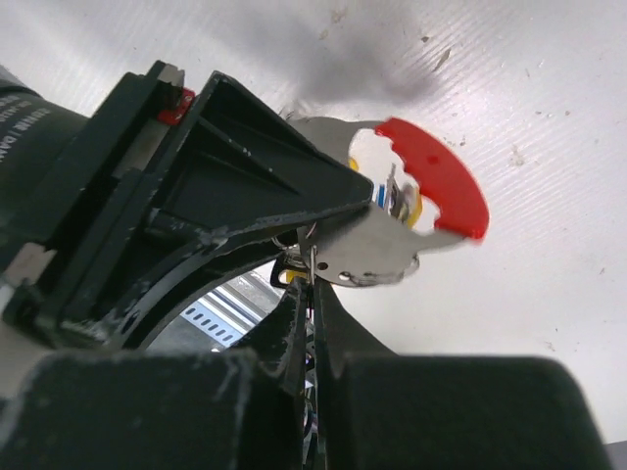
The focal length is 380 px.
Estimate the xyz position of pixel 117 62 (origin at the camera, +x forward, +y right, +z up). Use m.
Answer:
(0.262, -0.137, 0.122)

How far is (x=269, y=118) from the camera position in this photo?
0.149 meters

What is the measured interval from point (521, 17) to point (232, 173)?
18.9 cm

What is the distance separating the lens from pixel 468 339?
376 millimetres

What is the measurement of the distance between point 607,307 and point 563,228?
0.332 ft

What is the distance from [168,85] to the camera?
0.130m

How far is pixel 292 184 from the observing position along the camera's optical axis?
0.478 feet

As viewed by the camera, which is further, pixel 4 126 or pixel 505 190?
pixel 505 190

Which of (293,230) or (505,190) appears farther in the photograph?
(505,190)

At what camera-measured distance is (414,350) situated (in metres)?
0.401

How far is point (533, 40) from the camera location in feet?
0.707

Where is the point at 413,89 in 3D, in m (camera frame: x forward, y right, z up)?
(0.242, 0.063, 0.095)

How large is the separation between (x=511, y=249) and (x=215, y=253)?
0.856 ft

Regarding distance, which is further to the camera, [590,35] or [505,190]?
[505,190]

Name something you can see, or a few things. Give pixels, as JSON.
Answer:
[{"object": "keyring", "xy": [431, 186]}]

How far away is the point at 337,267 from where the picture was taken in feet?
0.493

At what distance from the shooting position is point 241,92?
0.142 meters

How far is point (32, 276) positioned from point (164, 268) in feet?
0.098
